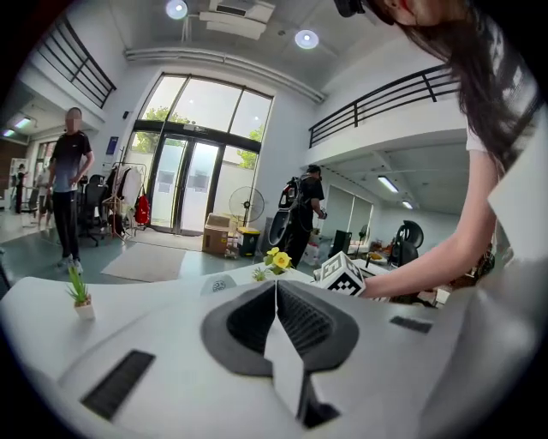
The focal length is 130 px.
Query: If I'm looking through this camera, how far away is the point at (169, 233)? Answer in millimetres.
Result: 2609 millimetres
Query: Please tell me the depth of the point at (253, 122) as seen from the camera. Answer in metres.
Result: 3.058 metres
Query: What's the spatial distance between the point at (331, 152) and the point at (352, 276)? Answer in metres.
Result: 2.855 metres
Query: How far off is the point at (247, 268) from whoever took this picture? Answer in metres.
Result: 0.603 metres
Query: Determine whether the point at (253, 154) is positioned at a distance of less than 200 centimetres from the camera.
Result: no
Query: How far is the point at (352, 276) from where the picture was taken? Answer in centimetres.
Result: 19.6 centimetres
